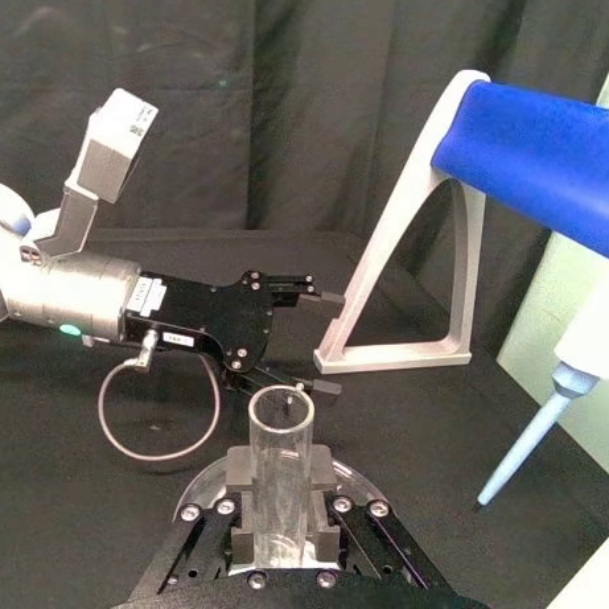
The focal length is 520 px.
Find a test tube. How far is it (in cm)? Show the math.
Pixel: (280, 407)
Opposite edges: (252, 476), (309, 476)
Size in the image = 309 - 252 = 57 px
True size ≈ 1.5 cm
Depth = focal length · true size / size in the image = 520 · 1.5 / 57 = 13.7 cm
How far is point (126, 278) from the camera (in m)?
0.350
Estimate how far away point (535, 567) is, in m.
0.345
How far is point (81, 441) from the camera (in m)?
0.402
